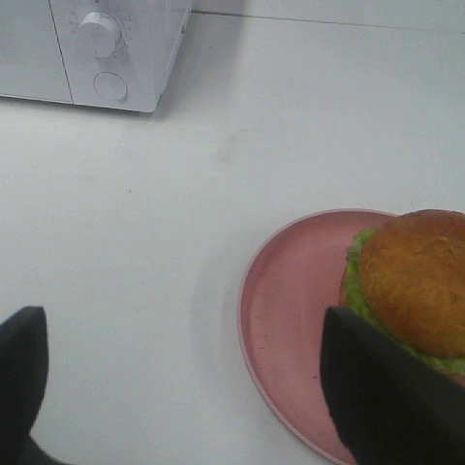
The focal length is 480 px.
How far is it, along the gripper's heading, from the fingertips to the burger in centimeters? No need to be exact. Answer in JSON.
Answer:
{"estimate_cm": 12}
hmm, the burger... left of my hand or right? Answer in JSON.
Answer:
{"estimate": "right"}
